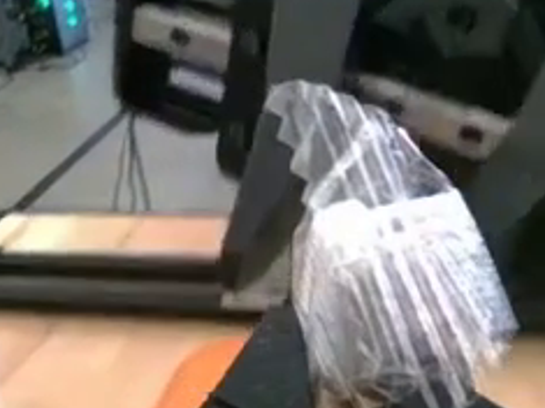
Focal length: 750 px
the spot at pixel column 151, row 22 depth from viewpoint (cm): 19.9
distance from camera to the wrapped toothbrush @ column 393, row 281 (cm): 7.9
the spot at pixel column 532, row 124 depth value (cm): 15.5
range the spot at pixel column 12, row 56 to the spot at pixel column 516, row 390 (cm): 476.8
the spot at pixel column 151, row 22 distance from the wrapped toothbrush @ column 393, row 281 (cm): 14.0
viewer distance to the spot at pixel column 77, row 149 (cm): 340.8
